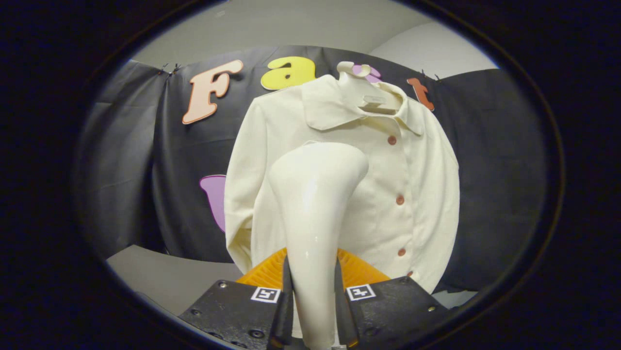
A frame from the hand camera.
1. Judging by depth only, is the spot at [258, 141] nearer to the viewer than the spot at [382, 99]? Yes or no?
yes
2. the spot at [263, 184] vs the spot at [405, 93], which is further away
spot at [405, 93]
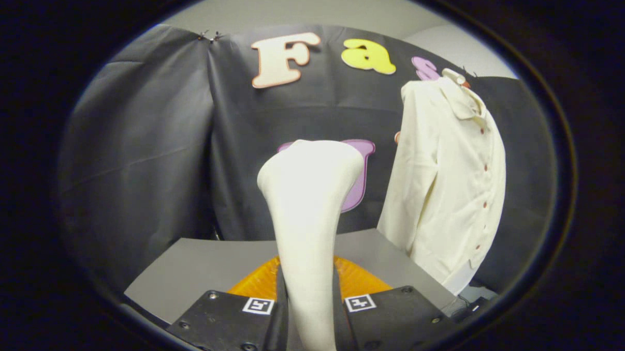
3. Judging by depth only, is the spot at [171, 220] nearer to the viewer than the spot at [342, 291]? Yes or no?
no
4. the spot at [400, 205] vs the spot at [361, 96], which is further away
spot at [361, 96]
